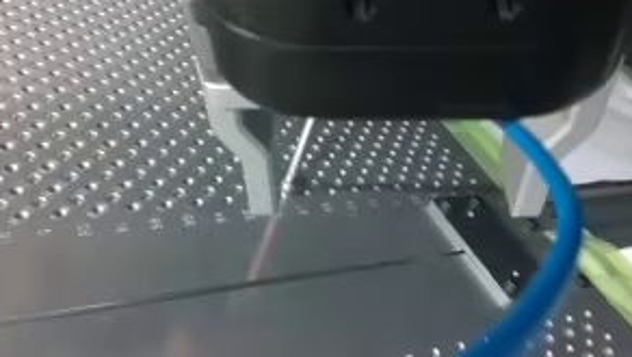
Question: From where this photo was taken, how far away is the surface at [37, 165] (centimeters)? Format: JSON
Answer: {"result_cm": 40.2}

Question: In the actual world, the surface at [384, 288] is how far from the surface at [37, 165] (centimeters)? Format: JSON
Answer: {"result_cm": 22.3}

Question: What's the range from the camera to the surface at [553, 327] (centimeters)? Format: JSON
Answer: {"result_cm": 43.2}

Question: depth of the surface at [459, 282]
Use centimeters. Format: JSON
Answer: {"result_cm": 44.1}

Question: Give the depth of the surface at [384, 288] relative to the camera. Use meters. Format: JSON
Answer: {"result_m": 0.413}

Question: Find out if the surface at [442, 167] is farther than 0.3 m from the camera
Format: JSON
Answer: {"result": true}

